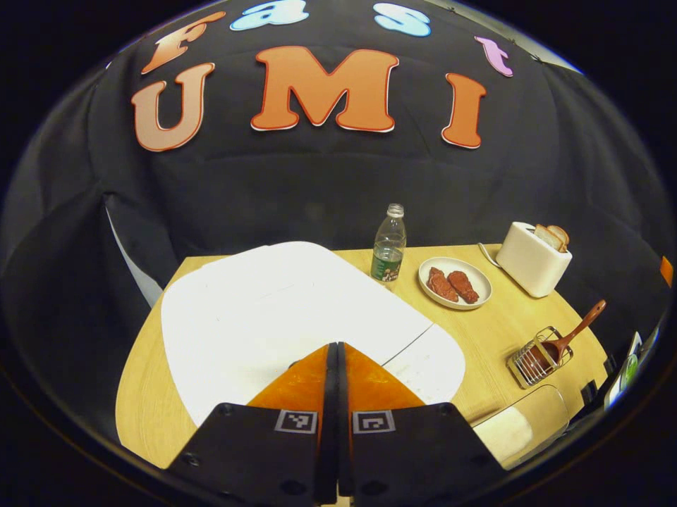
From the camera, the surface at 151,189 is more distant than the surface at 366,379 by 44cm.
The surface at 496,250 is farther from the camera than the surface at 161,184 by 19cm.
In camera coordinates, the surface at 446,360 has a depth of 14cm.
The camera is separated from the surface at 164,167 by 48cm.
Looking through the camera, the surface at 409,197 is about 62cm away.
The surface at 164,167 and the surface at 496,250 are 119cm apart.
